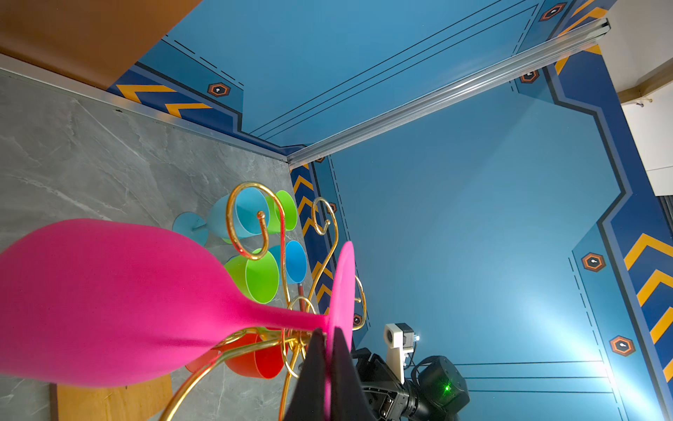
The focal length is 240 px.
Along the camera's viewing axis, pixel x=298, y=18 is 39 cm out.
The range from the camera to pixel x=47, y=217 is 30 cm.
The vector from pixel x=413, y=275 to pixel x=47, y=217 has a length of 83 cm.
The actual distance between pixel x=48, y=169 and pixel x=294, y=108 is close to 47 cm.
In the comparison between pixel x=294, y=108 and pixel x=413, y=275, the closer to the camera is pixel x=294, y=108.
